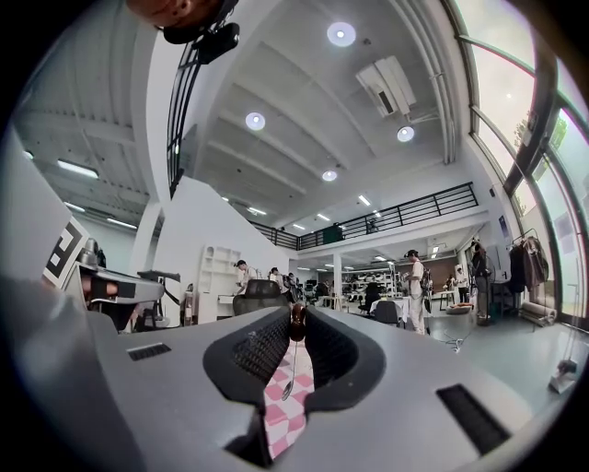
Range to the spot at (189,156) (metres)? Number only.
4.158

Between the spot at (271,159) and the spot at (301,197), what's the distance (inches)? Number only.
111.4

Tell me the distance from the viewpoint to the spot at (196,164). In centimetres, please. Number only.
451.8

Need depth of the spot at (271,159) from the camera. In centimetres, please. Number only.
562.8

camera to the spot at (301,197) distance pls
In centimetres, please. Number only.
777.9

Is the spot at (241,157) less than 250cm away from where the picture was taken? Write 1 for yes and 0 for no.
0

